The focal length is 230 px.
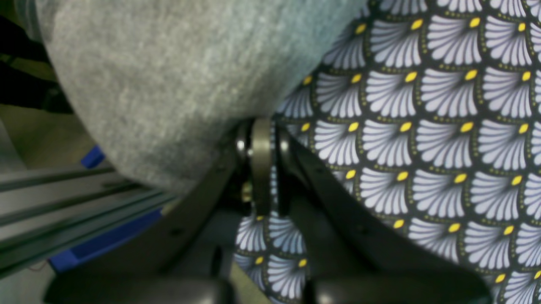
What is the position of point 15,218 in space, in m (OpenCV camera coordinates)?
(-0.185, 0.048, 0.164)

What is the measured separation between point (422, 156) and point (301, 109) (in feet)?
0.235

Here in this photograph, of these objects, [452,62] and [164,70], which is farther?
[452,62]

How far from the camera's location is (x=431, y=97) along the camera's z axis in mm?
123

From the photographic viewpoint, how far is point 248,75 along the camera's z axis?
0.082 metres

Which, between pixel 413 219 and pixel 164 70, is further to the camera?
pixel 413 219

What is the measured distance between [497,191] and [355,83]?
9.3cm

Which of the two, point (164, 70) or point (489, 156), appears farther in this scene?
point (489, 156)

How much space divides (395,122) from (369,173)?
32 mm

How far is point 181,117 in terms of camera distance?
85mm

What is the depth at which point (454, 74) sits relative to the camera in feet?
0.391

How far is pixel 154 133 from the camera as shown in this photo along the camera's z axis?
0.287 ft

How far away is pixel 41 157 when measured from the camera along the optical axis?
108.4 centimetres

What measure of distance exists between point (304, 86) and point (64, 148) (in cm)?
133.0

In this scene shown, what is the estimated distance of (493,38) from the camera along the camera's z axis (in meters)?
0.114

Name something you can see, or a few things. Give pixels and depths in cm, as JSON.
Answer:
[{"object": "T-shirt", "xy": [160, 84], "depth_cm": 8.1}]

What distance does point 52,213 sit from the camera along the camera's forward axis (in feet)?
0.594

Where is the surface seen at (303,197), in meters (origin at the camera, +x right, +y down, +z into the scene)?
(0.011, 0.016, 0.081)
